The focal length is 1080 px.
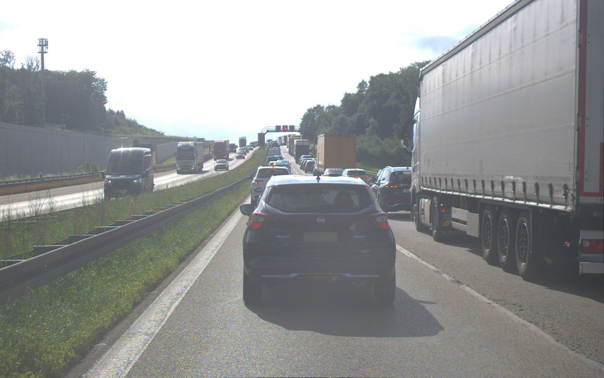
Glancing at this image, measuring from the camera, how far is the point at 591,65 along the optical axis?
1178 cm

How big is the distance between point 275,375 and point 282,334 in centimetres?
205

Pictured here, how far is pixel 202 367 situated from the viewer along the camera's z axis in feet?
27.9

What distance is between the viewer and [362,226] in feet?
38.8

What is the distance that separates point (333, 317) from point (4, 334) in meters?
4.36

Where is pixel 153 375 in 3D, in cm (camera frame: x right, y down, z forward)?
(-109, 141, 803)

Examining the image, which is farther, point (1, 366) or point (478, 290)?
point (478, 290)

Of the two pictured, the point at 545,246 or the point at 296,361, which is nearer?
the point at 296,361

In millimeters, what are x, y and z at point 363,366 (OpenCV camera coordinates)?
(500, 1418, 8516)

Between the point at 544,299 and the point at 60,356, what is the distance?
6879 mm

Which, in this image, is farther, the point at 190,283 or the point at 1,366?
the point at 190,283

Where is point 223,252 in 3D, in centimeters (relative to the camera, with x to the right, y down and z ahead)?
(-142, 125, 2014)

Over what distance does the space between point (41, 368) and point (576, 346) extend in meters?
4.64

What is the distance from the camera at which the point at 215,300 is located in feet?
41.9

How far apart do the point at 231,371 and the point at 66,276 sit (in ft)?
10.2

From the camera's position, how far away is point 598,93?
1206 cm

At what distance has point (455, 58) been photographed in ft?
71.6

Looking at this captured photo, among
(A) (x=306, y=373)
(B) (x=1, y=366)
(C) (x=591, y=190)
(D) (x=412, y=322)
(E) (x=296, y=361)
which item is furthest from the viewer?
(C) (x=591, y=190)

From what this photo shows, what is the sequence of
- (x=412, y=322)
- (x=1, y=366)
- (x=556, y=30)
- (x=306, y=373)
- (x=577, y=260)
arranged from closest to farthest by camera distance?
1. (x=1, y=366)
2. (x=306, y=373)
3. (x=412, y=322)
4. (x=556, y=30)
5. (x=577, y=260)

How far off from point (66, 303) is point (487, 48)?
10.5 m

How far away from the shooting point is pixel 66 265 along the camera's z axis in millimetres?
11075

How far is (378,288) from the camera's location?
12.0 meters

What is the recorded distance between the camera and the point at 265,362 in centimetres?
872
